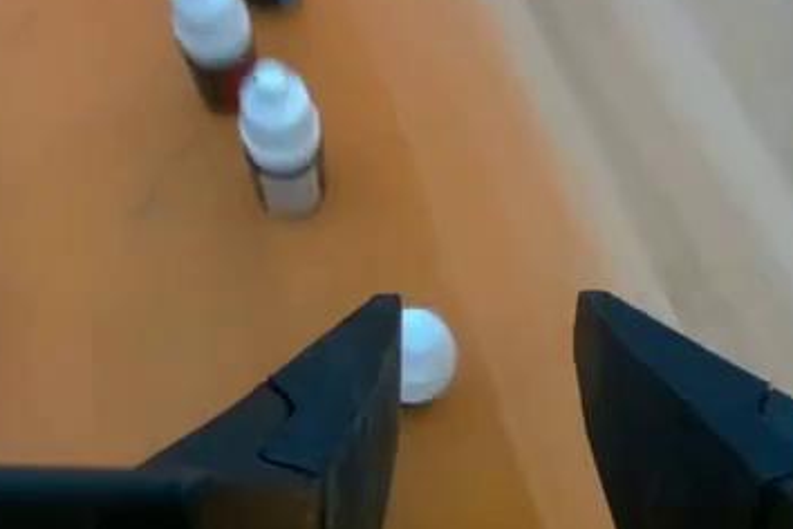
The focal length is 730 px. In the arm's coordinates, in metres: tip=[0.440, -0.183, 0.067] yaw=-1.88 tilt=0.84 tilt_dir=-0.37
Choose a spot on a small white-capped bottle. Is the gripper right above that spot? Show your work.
Small white-capped bottle: at (209, 12)
Going straight down, the gripper lands at: (429, 411)
Offset right in the picture ≈ -0.054 m
Offset up in the picture ≈ 0.080 m
Picture right, in the arm's axes = (cos(yaw), sin(yaw)) = (cos(-1.88), sin(-1.88)) = (-0.304, -0.953)
Picture up, in the arm's axes = (-sin(yaw), cos(yaw)) = (0.953, -0.304)
Move = offset right · picture right + offset up · picture up = -0.054 · (-0.304, -0.953) + 0.080 · (0.953, -0.304) = (0.093, 0.027) m
Target = tip + move = (0.440, -0.183) + (0.093, 0.027) = (0.533, -0.156) m
Distance to move = √(0.093² + 0.027²) = 0.097 m
Lined up (within 0.02 m)? 0.097 ≥ 0.02, so no
